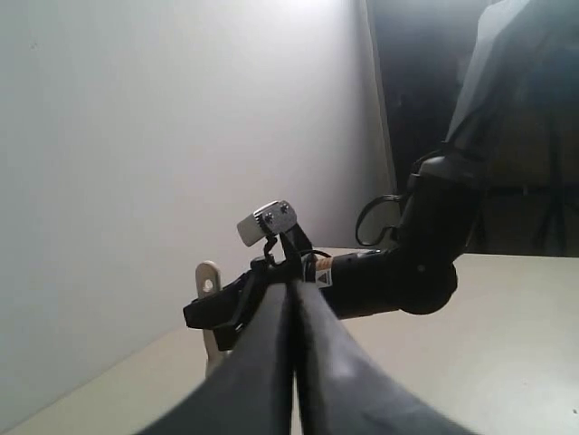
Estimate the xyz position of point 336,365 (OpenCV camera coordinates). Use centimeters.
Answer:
(0.8, 2.9, 7.7)

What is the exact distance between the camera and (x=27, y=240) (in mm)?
618

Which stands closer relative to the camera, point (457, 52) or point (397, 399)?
point (397, 399)

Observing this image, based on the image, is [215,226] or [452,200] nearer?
[452,200]

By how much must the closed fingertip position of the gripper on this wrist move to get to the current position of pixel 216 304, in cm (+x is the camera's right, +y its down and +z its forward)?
(-6.6, 6.5, 28.4)

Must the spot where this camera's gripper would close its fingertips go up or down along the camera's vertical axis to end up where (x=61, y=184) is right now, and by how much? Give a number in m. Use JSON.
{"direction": "up", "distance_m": 0.051}

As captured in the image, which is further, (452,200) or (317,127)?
(317,127)

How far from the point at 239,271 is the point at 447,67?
873mm

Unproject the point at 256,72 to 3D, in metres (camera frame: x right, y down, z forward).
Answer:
(-0.071, -0.285, 1.014)

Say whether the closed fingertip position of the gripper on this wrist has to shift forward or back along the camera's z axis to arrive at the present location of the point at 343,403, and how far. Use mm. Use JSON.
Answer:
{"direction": "back", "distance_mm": 54}

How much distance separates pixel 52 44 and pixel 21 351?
43.4cm

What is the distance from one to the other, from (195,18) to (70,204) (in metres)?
0.444

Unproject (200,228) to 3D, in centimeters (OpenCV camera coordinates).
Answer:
(-16.8, 6.0, 85.4)

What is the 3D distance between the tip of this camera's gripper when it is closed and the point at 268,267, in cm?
27.6

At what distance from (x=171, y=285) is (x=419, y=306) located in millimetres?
546

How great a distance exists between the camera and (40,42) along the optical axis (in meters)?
0.649

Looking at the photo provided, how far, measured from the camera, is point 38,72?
0.644m

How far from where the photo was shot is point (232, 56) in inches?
37.63

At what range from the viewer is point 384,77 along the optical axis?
4.676 feet

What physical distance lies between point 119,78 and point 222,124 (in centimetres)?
22.9

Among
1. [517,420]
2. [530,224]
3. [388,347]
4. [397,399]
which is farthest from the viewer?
[530,224]

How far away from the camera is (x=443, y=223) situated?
34.0 centimetres

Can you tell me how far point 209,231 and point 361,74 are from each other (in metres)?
0.800

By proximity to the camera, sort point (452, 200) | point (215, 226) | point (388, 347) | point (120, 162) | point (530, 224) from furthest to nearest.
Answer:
point (530, 224), point (215, 226), point (120, 162), point (388, 347), point (452, 200)

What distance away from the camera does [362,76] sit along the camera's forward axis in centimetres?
141.2

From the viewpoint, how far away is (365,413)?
2.45 inches

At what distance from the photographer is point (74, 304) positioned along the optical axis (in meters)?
0.663
